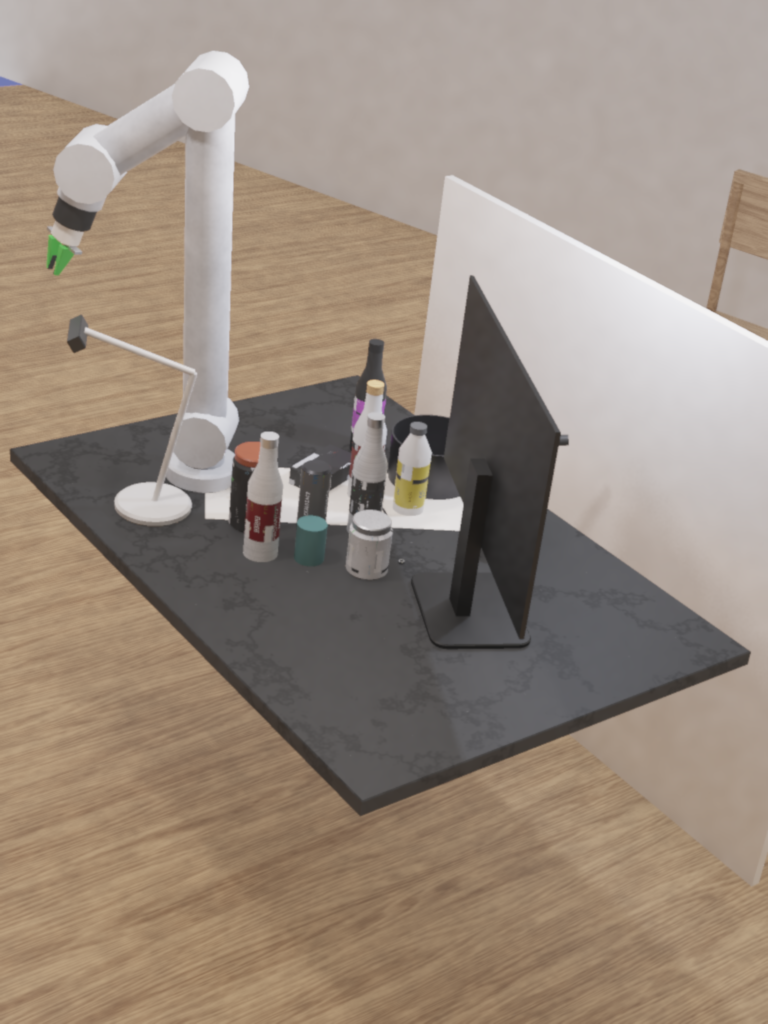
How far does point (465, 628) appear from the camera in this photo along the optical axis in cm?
273.7

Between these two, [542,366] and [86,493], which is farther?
[542,366]

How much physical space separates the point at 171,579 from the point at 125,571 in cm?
9.0

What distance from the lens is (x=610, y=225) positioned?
5.626 metres

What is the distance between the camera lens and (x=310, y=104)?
245.23 inches

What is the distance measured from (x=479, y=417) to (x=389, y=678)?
0.458m

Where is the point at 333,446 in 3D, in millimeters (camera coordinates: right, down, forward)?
(-97, -126, 3187)

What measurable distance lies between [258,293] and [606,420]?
7.956ft

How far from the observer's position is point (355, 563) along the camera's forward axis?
9.306 feet

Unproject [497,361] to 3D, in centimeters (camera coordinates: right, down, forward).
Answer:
(17.9, -23.8, 261.8)

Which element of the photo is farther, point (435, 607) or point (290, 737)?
point (435, 607)

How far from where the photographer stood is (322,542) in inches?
112.49

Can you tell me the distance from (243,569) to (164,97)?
0.800 metres

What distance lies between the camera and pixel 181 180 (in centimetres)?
630.0

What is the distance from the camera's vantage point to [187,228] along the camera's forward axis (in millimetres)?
2842

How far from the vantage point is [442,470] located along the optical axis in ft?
10.135

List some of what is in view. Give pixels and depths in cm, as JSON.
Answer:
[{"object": "monitor", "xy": [492, 490], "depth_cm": 264.3}, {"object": "jar", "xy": [369, 545], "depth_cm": 281.0}]

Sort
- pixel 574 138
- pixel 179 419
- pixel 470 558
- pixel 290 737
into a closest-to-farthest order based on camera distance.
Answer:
1. pixel 290 737
2. pixel 470 558
3. pixel 179 419
4. pixel 574 138
